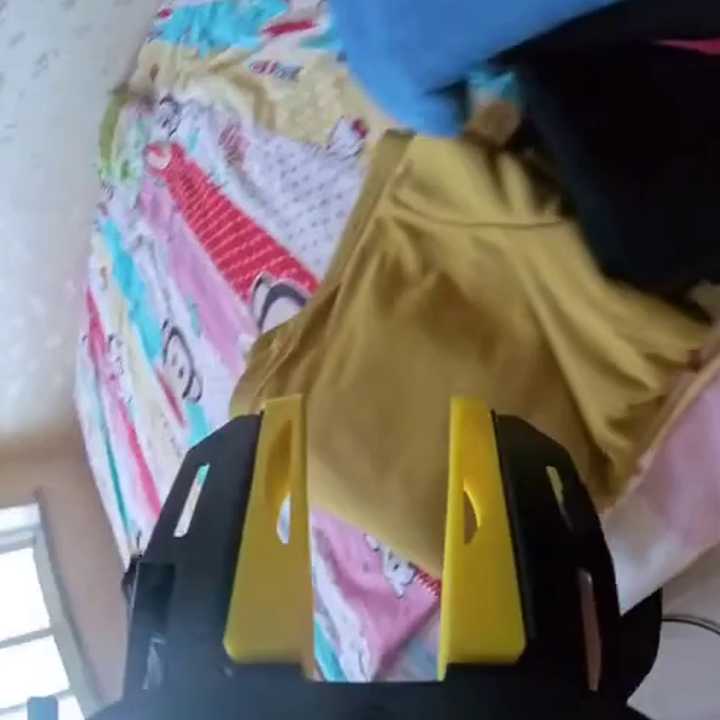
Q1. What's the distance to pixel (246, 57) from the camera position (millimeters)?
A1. 477 mm

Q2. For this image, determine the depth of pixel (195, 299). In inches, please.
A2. 22.9 in

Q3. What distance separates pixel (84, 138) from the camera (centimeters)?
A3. 97.0 cm

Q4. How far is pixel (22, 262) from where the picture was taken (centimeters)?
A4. 109.0 cm

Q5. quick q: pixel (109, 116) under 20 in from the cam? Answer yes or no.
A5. no

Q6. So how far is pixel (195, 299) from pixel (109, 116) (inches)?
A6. 29.1 in

